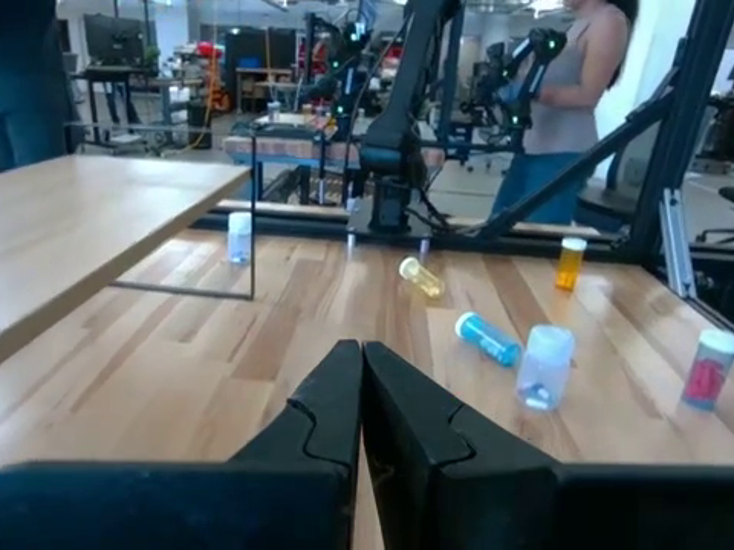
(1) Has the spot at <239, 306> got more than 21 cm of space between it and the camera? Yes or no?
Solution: Yes
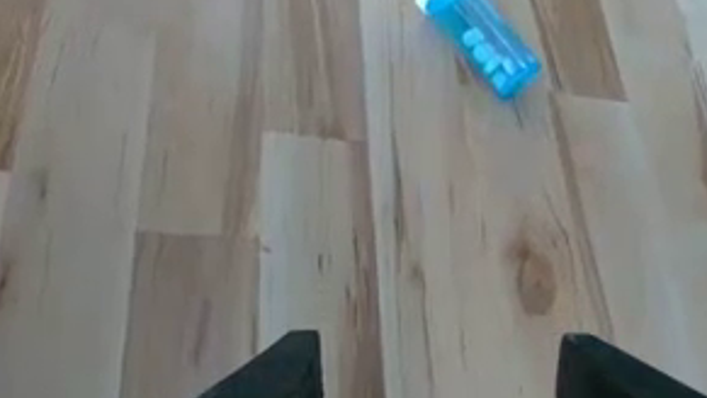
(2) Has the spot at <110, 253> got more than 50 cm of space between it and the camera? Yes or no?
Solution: No
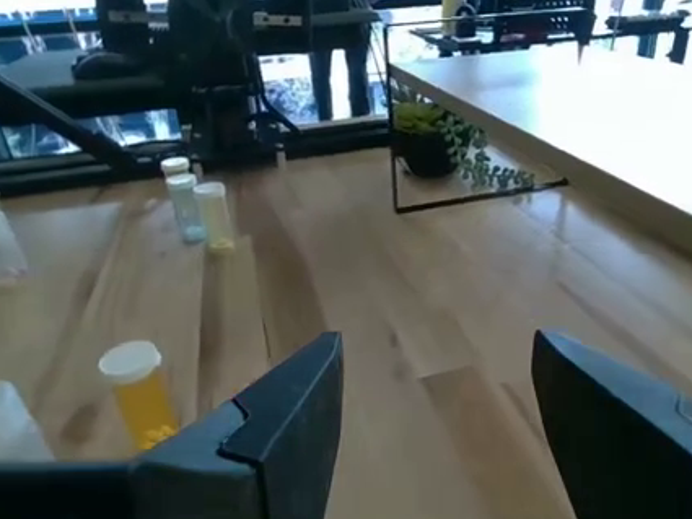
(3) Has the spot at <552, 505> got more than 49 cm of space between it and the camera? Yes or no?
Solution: No
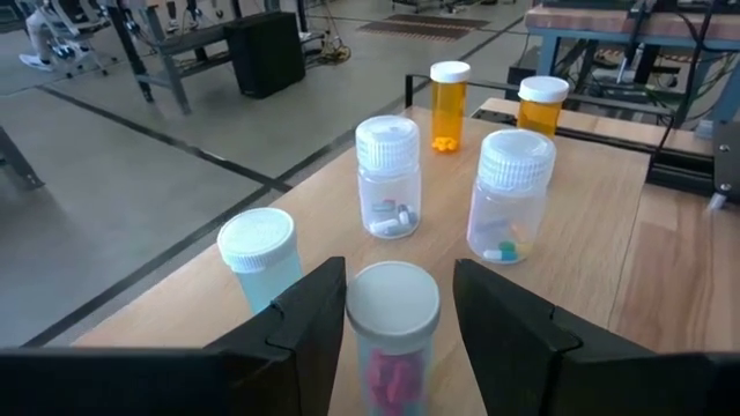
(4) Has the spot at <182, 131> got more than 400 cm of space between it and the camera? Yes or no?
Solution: No
